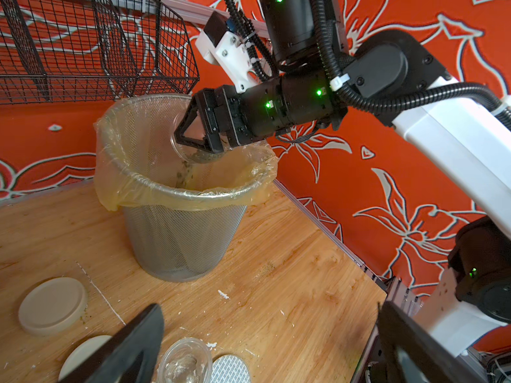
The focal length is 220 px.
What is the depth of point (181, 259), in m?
0.406
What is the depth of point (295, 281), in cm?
56.9
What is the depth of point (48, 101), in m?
0.410
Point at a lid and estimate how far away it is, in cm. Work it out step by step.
Position in the image: (53, 306)
Opposite edges: (38, 286), (67, 327)
Size in the image = sqrt((67 - 38)**2 + (327 - 286)**2) = 50 px
Actual size ~ 8.9 cm
Depth = focal length * actual size / size in the image = 220 * 8.9 / 50 = 39.2 cm
